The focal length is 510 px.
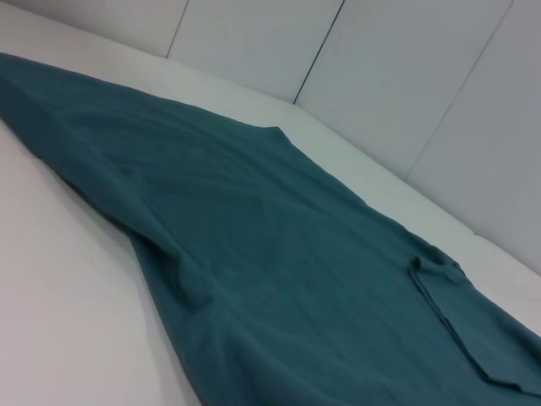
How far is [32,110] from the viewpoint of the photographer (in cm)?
50.5

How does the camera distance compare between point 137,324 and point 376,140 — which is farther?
point 376,140

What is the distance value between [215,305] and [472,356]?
0.852 ft

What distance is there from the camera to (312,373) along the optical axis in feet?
1.105

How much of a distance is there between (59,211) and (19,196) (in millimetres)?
28

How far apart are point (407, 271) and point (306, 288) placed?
19.7 centimetres

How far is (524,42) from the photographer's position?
3.104 feet

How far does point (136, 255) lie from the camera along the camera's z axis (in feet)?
1.227

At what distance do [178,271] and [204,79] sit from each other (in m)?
0.778

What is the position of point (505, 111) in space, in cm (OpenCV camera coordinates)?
(44.4, -17.6, 96.3)

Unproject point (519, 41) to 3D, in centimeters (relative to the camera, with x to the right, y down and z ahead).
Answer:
(46.6, -30.3, 95.3)

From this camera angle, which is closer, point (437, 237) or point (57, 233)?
point (57, 233)

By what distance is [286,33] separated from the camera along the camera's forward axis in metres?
1.218

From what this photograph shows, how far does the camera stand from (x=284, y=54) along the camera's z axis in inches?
49.11

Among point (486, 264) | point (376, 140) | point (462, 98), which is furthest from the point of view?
point (376, 140)

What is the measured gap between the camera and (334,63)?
4.175ft

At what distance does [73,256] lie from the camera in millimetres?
337

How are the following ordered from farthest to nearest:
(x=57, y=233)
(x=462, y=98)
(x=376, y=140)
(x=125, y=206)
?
1. (x=376, y=140)
2. (x=462, y=98)
3. (x=125, y=206)
4. (x=57, y=233)

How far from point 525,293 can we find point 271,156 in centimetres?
41.6

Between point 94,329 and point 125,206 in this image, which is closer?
point 94,329

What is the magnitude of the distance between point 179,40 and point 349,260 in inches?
28.15

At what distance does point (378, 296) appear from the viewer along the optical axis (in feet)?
1.626

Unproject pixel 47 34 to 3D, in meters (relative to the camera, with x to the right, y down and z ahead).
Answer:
(-0.337, -0.267, 0.807)
